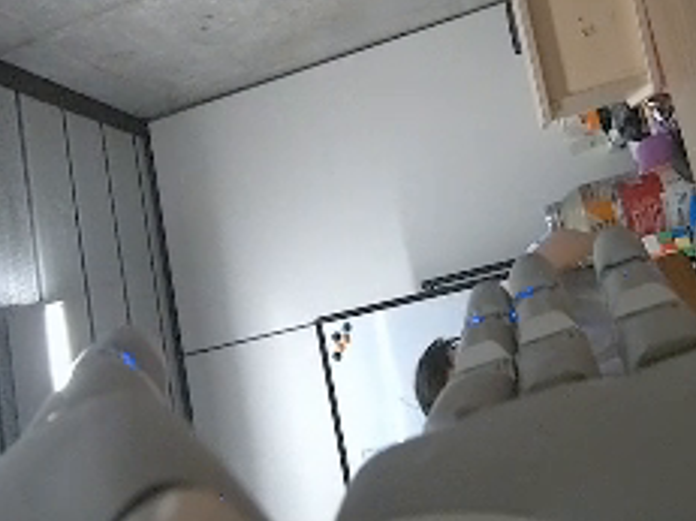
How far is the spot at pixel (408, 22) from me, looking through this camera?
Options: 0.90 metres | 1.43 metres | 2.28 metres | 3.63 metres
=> 2.28 metres
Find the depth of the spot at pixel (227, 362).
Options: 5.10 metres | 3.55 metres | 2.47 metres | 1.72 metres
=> 2.47 metres
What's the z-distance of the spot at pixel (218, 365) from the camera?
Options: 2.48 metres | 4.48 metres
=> 2.48 metres
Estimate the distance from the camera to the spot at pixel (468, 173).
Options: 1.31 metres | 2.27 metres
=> 2.27 metres
